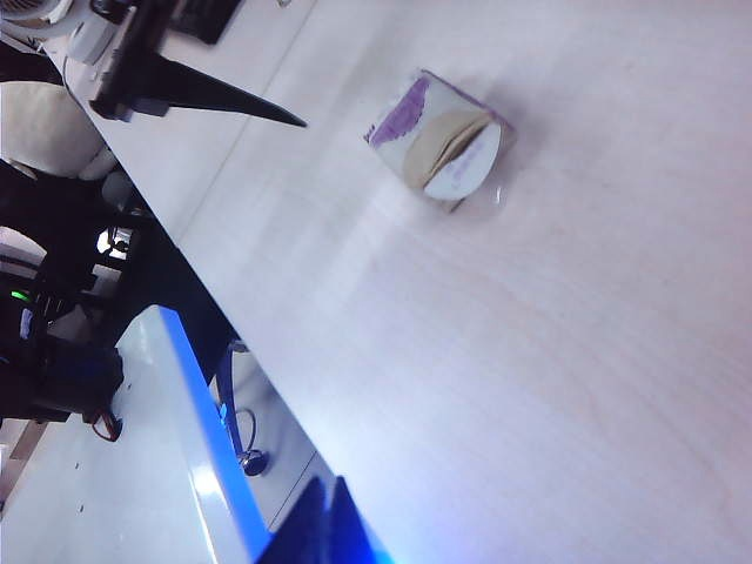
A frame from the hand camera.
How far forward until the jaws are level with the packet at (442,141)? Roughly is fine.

That'd be 20 centimeters.

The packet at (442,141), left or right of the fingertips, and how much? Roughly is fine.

Maybe 3 centimeters right.

